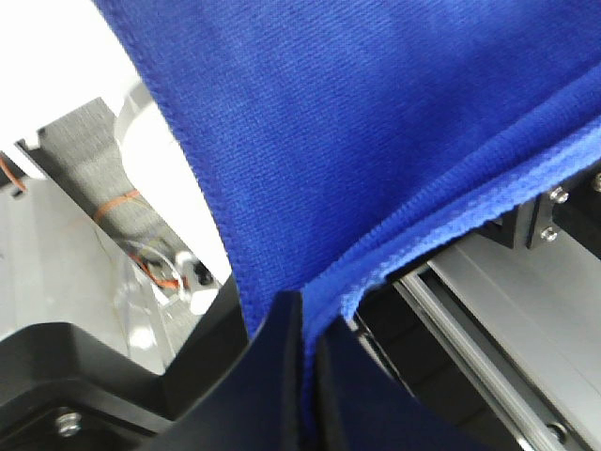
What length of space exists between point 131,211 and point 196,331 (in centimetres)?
88.8

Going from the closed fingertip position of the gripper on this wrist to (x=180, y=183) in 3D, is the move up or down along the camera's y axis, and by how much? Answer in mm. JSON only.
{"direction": "up", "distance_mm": 50}

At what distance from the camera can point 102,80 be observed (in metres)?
0.142

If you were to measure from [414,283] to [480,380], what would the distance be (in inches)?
3.26

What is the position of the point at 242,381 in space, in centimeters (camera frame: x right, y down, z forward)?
(-0.9, 2.9, 7.7)

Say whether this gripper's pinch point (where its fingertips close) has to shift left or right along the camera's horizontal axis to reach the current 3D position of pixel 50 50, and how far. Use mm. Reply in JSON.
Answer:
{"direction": "left", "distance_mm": 70}

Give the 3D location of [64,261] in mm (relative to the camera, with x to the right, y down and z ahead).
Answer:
(-399, 96, 796)

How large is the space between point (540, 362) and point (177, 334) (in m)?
1.255

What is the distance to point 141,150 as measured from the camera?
1.182 ft

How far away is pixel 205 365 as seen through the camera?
24.5 centimetres

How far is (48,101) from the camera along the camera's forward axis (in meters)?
0.139

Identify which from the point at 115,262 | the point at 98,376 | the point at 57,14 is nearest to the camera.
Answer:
the point at 57,14

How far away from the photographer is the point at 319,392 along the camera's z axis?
7.6 cm

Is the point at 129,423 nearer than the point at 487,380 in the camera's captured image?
Yes

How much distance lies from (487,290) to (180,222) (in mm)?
270

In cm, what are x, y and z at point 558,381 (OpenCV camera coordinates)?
(16.7, 11.3, 30.1)

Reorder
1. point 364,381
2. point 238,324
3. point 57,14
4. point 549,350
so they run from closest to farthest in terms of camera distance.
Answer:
point 364,381
point 57,14
point 238,324
point 549,350

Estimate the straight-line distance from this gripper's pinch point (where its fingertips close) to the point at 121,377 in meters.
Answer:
0.121

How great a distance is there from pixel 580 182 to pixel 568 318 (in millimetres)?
107

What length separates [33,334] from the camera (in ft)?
0.583

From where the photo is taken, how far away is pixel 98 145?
94.1 cm

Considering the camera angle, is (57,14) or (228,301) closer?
(57,14)

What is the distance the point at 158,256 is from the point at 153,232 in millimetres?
88

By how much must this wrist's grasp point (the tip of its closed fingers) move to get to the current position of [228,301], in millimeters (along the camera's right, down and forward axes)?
(-42, 25, 155)

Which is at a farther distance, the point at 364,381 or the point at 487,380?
the point at 487,380

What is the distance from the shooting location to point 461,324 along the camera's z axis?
1.196 feet

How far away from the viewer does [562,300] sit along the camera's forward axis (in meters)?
0.317
